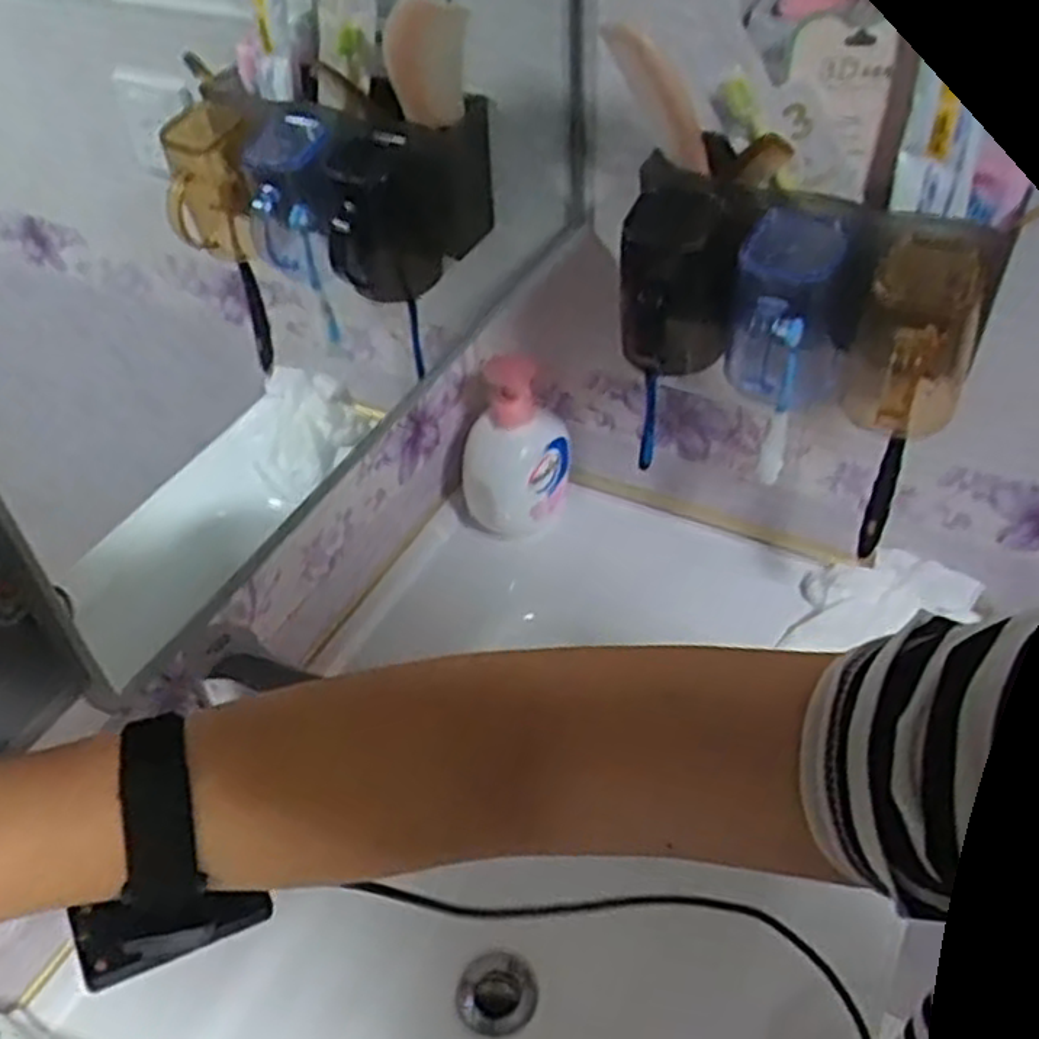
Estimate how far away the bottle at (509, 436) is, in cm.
86.3
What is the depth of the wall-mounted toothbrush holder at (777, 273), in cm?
61.2
